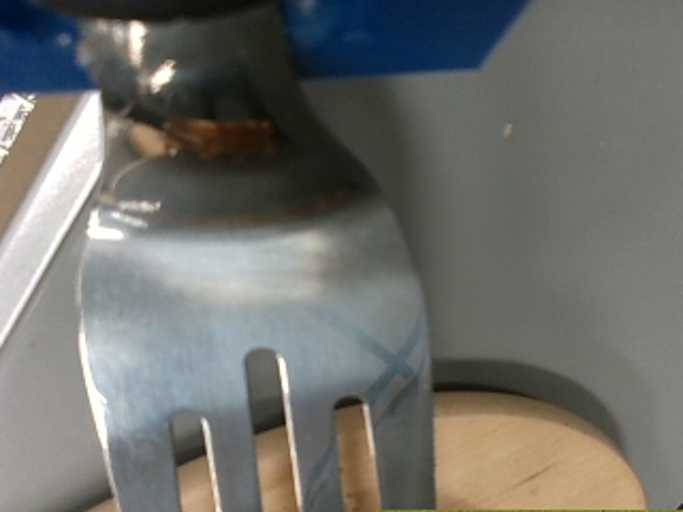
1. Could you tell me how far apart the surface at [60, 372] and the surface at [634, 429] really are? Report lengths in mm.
approx 136mm
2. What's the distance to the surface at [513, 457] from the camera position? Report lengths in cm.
Close to 13.6cm.
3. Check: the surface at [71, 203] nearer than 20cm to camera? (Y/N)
Y
